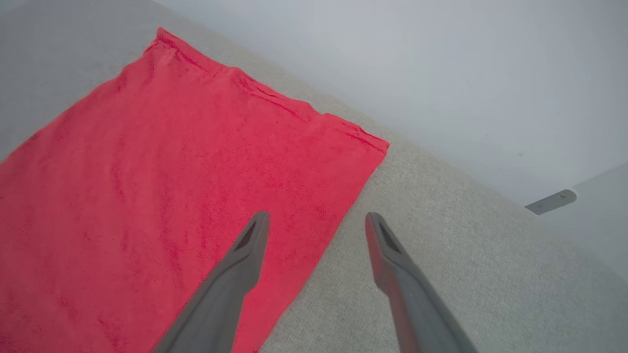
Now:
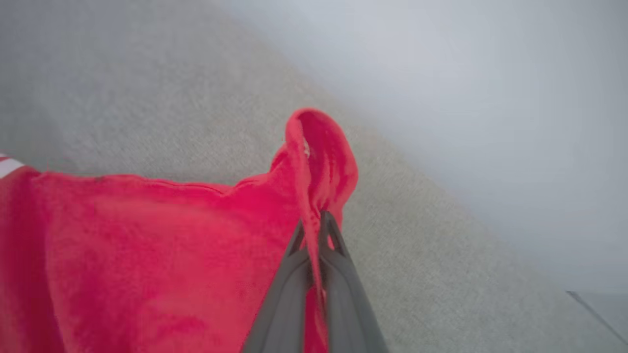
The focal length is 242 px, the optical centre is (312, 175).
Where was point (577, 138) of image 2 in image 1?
[500, 65]
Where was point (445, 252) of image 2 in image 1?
[411, 159]
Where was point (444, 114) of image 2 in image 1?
[401, 70]
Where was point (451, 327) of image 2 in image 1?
[421, 208]
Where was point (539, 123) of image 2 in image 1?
[470, 59]
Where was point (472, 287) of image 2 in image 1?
[435, 182]
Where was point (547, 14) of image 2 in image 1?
out of view
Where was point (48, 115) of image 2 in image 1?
[88, 76]
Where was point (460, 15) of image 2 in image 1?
out of view
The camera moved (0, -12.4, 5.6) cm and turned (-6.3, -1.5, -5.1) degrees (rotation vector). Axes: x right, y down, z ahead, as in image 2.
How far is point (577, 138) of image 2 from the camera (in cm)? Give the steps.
Same point in image 1: (500, 65)
Lens distortion: too large to triangulate
Estimated depth: about 24.5 cm
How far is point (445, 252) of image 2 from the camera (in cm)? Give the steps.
Same point in image 1: (411, 159)
Lens distortion: small
Without the rotation = (411, 159) rotated by (6.3, 1.5, 5.1) degrees = (422, 141)
Shift in y = 141 - 252 = -111 px
Pixels from centre = 141 - 175 = -34 px
Depth = (focal length * move down - pixels from centre * move ahead) / shift = (242 * (-12.4) - (-34) * 5.6) / (-111) = (-3000.8 - (-190.4)) / (-111) = -2810.4 / (-111) = 25.3 cm
